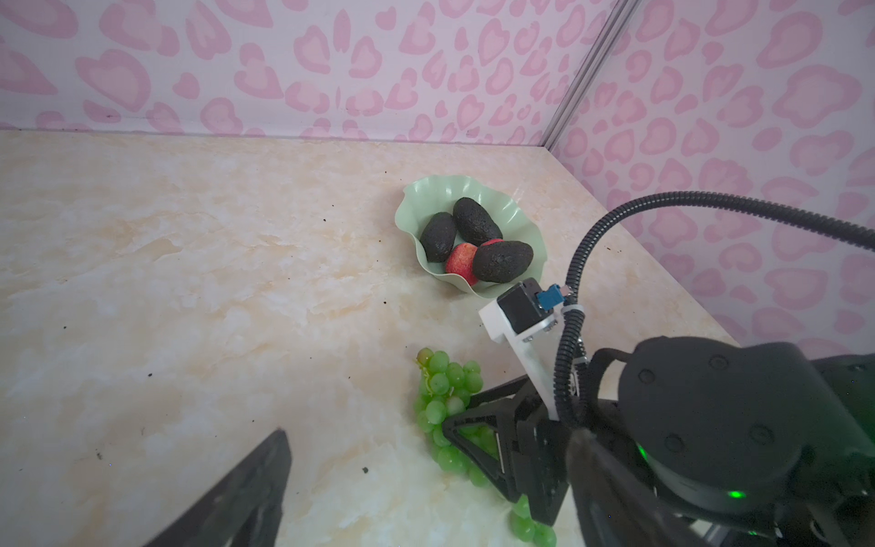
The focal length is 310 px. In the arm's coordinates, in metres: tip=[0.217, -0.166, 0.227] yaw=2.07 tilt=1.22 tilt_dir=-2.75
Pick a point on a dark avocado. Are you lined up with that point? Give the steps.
Dark avocado: pixel (439, 234)
Spot straight below the gripper: (348, 526)
Error right in the picture ≈ 0.070 m
Error up in the picture ≈ 0.295 m
Picture right, in the arm's axes = (cos(yaw), sin(yaw)) = (cos(2.07), sin(2.07)) = (-0.479, 0.878)
Picture up, in the arm's axes = (-sin(yaw), cos(yaw)) = (-0.878, -0.479)
Move = error right × picture right + error up × picture up = 0.070 × (-0.479, 0.878) + 0.295 × (-0.878, -0.479) = (-0.293, -0.080) m
Target = tip + move = (0.217, -0.166) + (-0.293, -0.080) = (-0.076, -0.246) m
Length of the move = √((-0.293)² + (-0.080)²) = 0.304 m
Lined up (within 0.02 m)? 0.304 ≥ 0.02, so no
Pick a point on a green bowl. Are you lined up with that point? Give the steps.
Green bowl: pixel (433, 194)
Spot straight below the gripper: (348, 526)
Error right in the picture ≈ 0.064 m
Error up in the picture ≈ 0.380 m
Picture right, in the arm's axes = (cos(yaw), sin(yaw)) = (cos(2.07), sin(2.07)) = (-0.479, 0.878)
Picture up, in the arm's axes = (-sin(yaw), cos(yaw)) = (-0.878, -0.479)
Move = error right × picture right + error up × picture up = 0.064 × (-0.479, 0.878) + 0.380 × (-0.878, -0.479) = (-0.364, -0.126) m
Target = tip + move = (0.217, -0.166) + (-0.364, -0.126) = (-0.147, -0.292) m
Length of the move = √((-0.364)² + (-0.126)²) = 0.385 m
Lined up (within 0.02 m)? 0.385 ≥ 0.02, so no
